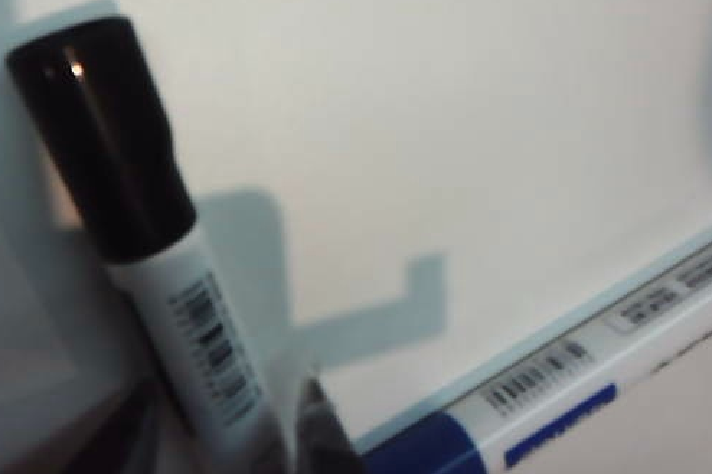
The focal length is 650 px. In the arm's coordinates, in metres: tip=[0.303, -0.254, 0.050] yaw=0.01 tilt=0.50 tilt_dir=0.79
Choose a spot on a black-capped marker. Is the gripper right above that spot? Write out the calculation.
Black-capped marker: pixel (84, 79)
Going straight down, the gripper lands at: (225, 397)
Error right in the picture ≈ -0.020 m
Error up in the picture ≈ 0.047 m
Picture right, in the arm's axes = (cos(yaw), sin(yaw)) = (cos(0.01), sin(0.01)) = (1.000, 0.010)
Picture up, in the arm's axes = (-sin(yaw), cos(yaw)) = (-0.010, 1.000)
Move = error right × picture right + error up × picture up = -0.020 × (1.000, 0.010) + 0.047 × (-0.010, 1.000) = (-0.020, 0.047) m
Goal = tip + move = (0.303, -0.254) + (-0.020, 0.047) = (0.283, -0.207) m
Length of the move = √((-0.020)² + 0.047²) = 0.051 m
Lined up (within 0.02 m)? 0.051 ≥ 0.02, so no
